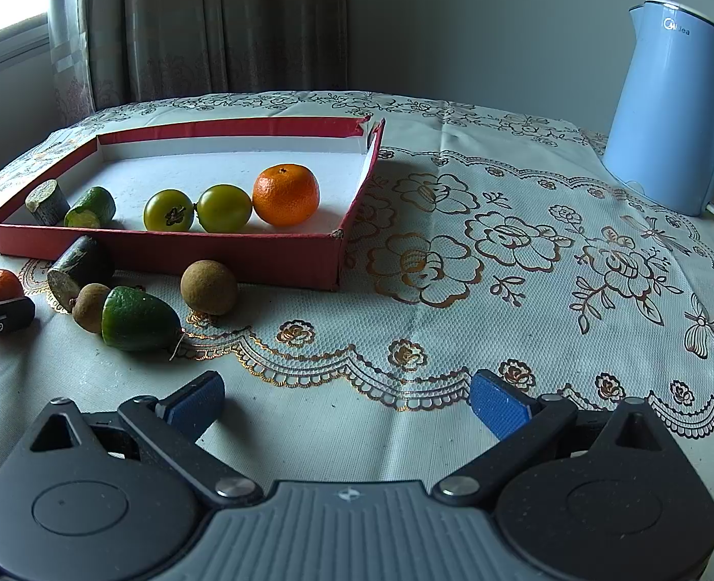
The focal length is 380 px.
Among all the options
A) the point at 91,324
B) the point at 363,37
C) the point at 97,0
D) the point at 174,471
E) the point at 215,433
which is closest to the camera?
the point at 174,471

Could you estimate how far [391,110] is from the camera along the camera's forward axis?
46.7 centimetres

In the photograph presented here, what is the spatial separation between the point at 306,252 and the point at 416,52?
1.082 metres

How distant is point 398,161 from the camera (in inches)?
12.91

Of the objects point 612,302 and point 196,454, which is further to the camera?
point 612,302

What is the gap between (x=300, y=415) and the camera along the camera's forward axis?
0.478 ft

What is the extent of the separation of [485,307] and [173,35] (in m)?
0.896

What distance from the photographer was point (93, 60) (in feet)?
1.812

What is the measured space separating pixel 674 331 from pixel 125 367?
1.022 feet

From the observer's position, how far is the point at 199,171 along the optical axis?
310mm

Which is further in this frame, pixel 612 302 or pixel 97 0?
pixel 97 0

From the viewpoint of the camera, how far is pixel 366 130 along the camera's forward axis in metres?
0.319

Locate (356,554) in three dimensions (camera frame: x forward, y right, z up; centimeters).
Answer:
(4.3, 0.0, -3.6)

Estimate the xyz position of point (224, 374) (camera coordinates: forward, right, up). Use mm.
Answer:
(159, -58, -38)

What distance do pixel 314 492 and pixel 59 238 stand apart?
242mm

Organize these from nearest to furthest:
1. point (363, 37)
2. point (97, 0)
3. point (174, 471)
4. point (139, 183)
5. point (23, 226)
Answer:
point (174, 471) → point (23, 226) → point (139, 183) → point (97, 0) → point (363, 37)

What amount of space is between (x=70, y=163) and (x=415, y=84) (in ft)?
3.366

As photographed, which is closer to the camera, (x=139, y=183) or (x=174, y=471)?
(x=174, y=471)

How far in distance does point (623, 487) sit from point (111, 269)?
0.815 feet

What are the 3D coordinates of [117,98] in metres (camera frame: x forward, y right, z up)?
(0.641, -0.526, 0.421)

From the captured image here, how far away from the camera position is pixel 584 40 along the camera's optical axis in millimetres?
684

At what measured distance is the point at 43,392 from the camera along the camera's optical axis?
0.140 meters

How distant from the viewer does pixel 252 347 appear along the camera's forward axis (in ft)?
0.562
